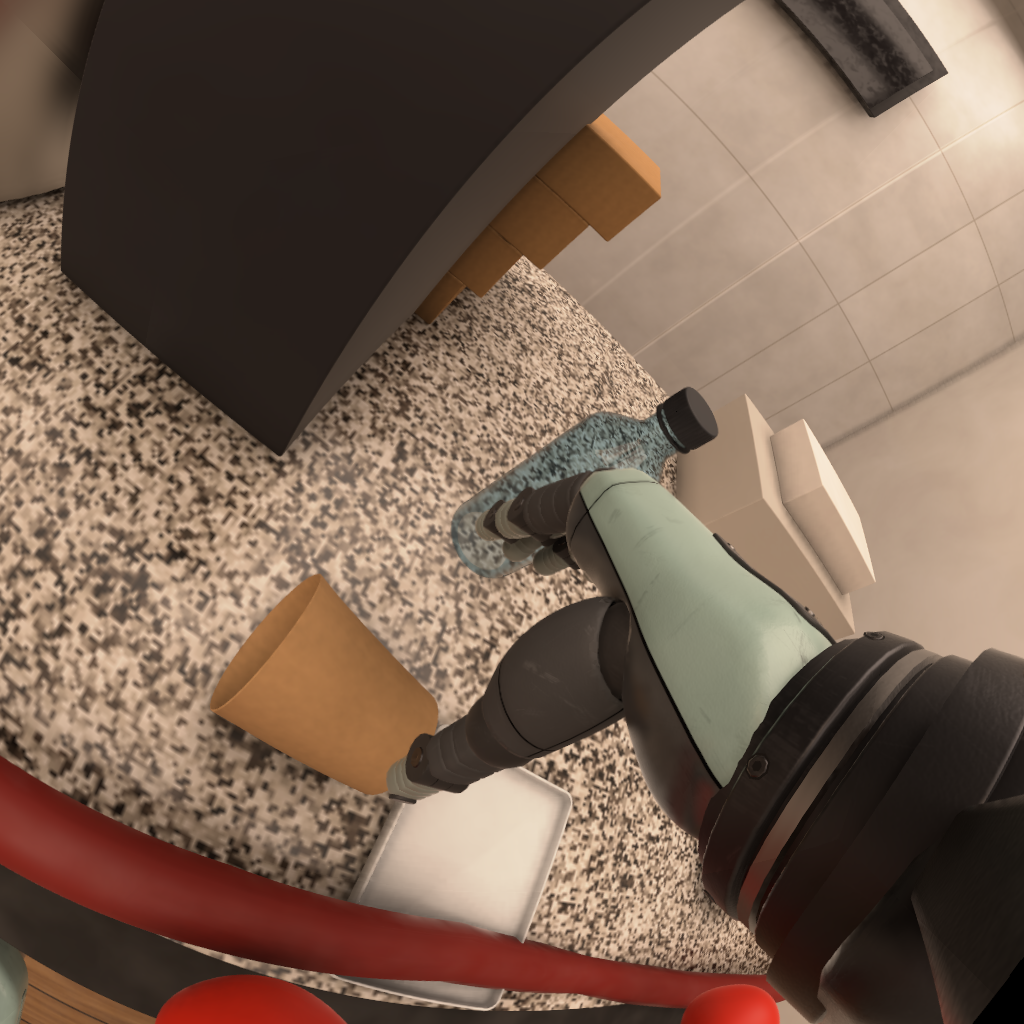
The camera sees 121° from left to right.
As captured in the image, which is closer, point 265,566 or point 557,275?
point 265,566

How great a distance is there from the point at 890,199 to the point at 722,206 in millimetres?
652

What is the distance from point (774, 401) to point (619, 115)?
1.307 meters

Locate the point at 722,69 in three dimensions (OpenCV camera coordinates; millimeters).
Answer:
(673, -1416, 979)

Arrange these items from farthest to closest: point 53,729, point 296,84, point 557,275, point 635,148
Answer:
1. point 557,275
2. point 635,148
3. point 53,729
4. point 296,84

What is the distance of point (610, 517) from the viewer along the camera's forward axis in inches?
4.65

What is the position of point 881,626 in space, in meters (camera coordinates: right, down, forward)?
(1.221, 0.378, 1.243)

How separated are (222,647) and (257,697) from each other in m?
0.081

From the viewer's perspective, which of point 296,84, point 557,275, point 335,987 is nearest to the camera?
point 296,84

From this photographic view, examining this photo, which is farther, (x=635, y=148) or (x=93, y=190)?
(x=635, y=148)

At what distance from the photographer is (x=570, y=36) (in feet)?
0.322

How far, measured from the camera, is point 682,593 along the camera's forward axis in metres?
0.086

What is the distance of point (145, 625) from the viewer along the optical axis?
0.660 feet

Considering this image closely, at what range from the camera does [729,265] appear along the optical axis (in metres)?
1.495

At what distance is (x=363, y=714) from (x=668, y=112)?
1.799 meters

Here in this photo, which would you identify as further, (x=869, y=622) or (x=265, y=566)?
(x=869, y=622)

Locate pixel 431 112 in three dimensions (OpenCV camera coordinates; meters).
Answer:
(-0.028, -0.139, 0.127)

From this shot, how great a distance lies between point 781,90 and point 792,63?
0.378 ft

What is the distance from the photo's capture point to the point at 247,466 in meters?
0.276

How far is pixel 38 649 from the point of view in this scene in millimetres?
154

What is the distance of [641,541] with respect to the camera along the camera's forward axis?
4.11 inches

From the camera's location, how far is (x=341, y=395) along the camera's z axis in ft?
1.133

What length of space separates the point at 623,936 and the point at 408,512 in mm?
408
